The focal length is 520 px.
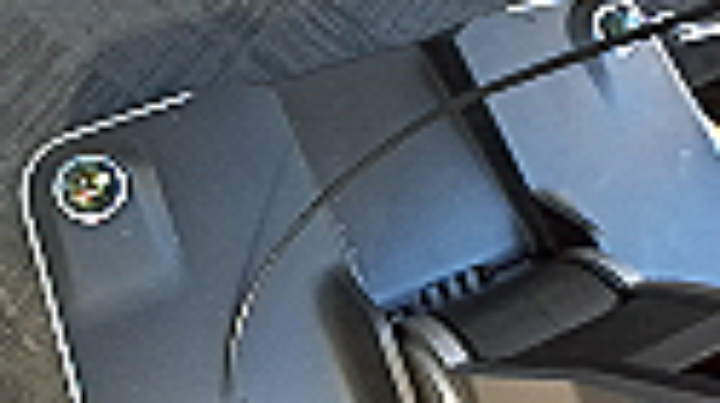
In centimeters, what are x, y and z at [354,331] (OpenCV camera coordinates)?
(-0.5, 10.4, 41.3)

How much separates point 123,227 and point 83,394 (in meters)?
0.127

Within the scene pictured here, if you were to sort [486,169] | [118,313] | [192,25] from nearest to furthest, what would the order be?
[118,313] < [486,169] < [192,25]

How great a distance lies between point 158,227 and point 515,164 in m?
0.328

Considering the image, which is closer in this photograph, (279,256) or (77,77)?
(279,256)

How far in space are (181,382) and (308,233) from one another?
0.500 ft

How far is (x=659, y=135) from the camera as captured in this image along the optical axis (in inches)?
21.72

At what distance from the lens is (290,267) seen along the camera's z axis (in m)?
0.416

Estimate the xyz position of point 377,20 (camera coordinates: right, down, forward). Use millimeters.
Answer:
(24, -275, 792)

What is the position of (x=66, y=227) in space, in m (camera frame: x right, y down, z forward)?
(-0.228, 0.020, 0.379)

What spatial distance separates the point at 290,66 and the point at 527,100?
0.354 meters

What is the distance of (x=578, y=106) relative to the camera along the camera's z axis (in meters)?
0.536

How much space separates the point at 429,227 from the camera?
49.3cm

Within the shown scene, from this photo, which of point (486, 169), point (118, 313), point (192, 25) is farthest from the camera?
point (192, 25)

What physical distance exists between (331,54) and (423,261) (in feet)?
1.324

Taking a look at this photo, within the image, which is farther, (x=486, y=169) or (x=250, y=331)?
(x=486, y=169)

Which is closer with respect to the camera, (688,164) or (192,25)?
(688,164)

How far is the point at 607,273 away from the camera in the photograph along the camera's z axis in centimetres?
39.5

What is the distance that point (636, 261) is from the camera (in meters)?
0.504

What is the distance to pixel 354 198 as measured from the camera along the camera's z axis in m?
0.484

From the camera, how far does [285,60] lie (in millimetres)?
738

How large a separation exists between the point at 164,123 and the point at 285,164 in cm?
10.8

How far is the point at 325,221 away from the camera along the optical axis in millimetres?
432
